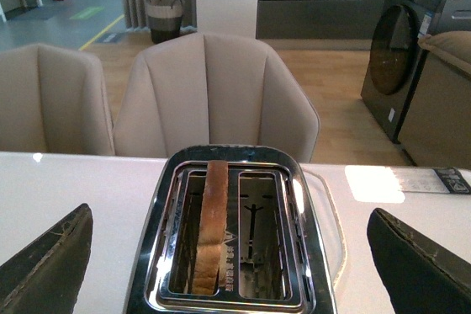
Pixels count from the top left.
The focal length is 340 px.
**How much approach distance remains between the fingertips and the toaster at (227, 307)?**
0.07 m

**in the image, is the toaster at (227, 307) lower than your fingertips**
yes

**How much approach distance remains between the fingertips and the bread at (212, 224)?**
0.11 m

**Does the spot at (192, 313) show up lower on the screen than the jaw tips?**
yes

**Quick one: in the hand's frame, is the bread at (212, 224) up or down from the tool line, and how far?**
down by 0.11 m

